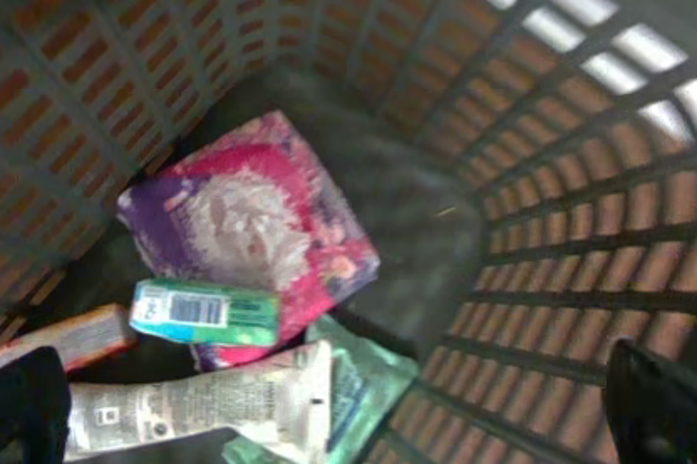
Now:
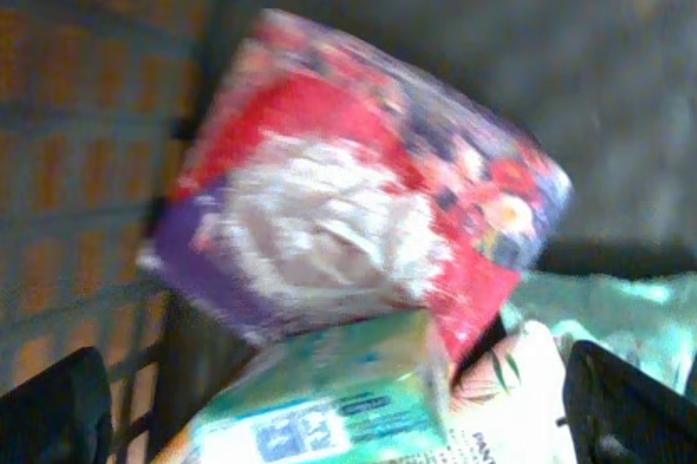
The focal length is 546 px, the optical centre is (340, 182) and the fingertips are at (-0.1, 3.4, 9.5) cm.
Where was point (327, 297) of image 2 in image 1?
[233, 263]
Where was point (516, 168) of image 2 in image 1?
[358, 247]
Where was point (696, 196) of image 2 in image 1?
[427, 322]
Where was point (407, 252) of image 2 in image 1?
[286, 261]
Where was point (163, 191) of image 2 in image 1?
[146, 169]
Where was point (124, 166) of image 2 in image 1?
[149, 141]
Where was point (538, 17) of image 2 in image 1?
[394, 192]
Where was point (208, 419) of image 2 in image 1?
[152, 284]
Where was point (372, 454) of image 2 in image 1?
[233, 336]
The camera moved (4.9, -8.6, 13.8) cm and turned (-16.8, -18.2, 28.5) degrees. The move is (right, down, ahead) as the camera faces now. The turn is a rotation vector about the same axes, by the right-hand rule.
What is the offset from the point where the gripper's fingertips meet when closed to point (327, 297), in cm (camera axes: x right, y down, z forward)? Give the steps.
In image 1: (233, 263)
Lens distortion: small
With the camera's turn undone = (233, 263) rotated by (16.8, 18.2, -28.5) degrees = (414, 105)
Shift in y = 105 − 297 = -192 px
Pixels from centre = 105 − 182 = -77 px
Depth = (focal length × move down − pixels from centre × move ahead) / shift = (546 × (-8.6) − (-77) × 13.8) / (-192) = (-4695.6 − (-1062.6)) / (-192) = -3633 / (-192) = 18.9 cm
Right of the camera = (x − centre x) × depth / focal length = (327 − 340) × 18.9 / 546 = -0.4 cm
Down from the camera = (y − centre y) × depth / focal length = (297 − 182) × 18.9 / 546 = 4.0 cm
Offset = (right, down, depth) − fingertips = (-0.4, 4.0, 18.9) − (-0.1, 3.4, 9.5) = (-0.3, 0.6, 9.4) cm
Would closing now pinch that exact spot? no
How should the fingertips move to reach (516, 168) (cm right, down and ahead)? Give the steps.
In image 1: (358, 247)
Lens distortion: small
With the camera's turn undone = (358, 247) rotated by (16.8, 18.2, -28.5) degrees = (525, 26)
Shift in y = 26 − 168 = -142 px
Pixels from centre = 26 − 182 = -156 px
Depth = (focal length × move down − pixels from centre × move ahead) / shift = (546 × (-8.6) − (-156) × 13.8) / (-142) = (-4695.6 − (-2152.8)) / (-142) = -2542.8 / (-142) = 17.9 cm
Right of the camera = (x − centre x) × depth / focal length = (516 − 340) × 17.9 / 546 = 5.8 cm
Down from the camera = (y − centre y) × depth / focal length = (168 − 182) × 17.9 / 546 = -0.5 cm
Offset = (right, down, depth) − fingertips = (5.8, -0.5, 17.9) − (-0.1, 3.4, 9.5) = (5.9, -3.9, 8.4) cm
Would closing now pinch that exact spot? no
